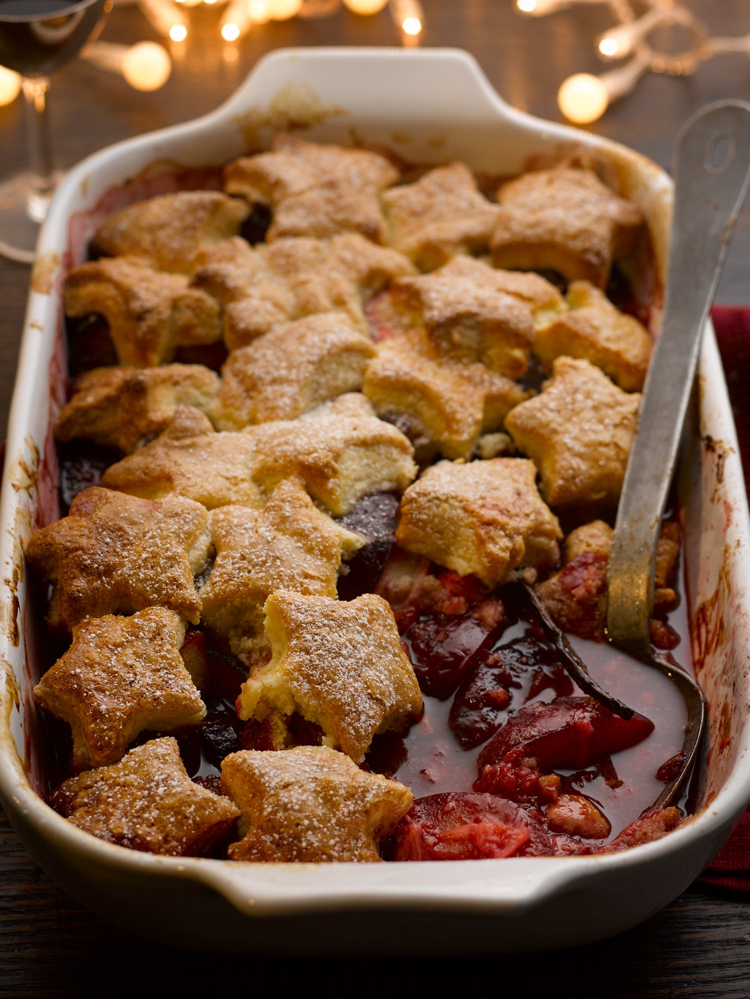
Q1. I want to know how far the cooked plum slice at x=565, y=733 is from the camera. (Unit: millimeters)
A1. 520 mm

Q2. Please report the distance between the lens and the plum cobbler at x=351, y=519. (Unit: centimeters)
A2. 56.5 cm

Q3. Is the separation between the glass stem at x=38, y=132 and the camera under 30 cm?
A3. no

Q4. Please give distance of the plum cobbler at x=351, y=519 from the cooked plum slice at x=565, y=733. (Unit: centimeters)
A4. 10.8 cm

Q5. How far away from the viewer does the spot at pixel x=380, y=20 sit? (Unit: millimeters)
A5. 892 mm

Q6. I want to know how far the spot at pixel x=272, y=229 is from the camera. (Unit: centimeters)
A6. 67.2 cm

